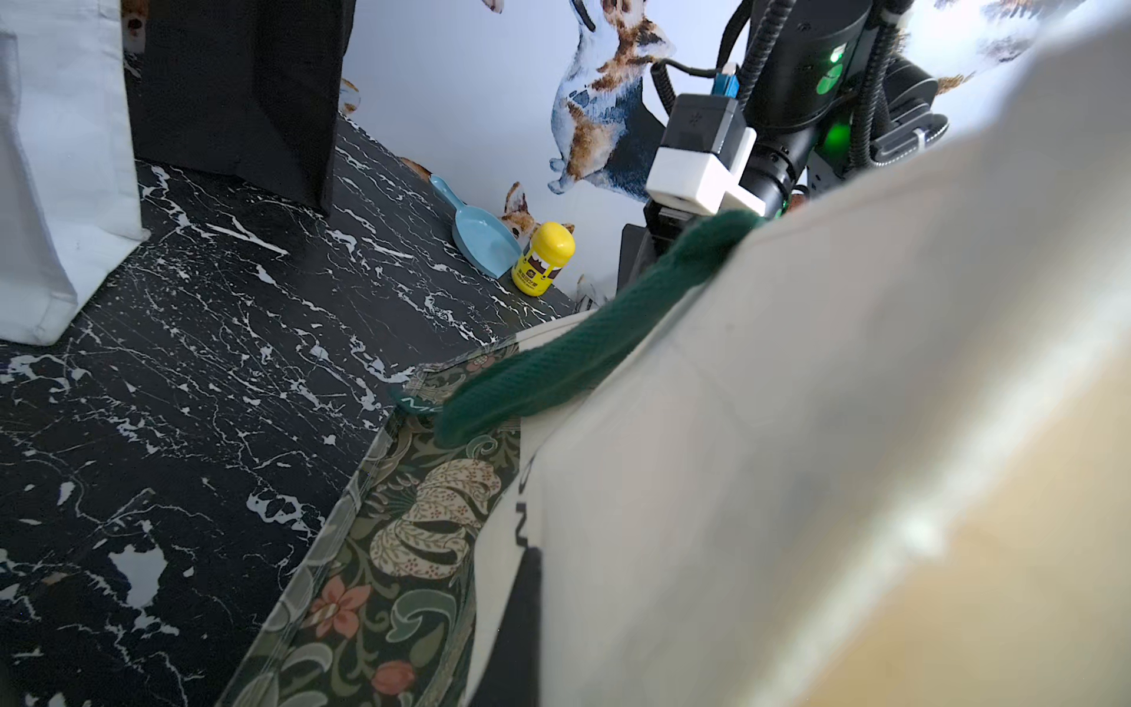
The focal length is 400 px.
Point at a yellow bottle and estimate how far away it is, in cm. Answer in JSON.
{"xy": [543, 257], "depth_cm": 66.4}
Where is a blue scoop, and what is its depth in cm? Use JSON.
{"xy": [484, 234], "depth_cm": 74.3}
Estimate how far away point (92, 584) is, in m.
0.255
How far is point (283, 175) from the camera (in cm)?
51.1
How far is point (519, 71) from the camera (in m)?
0.658
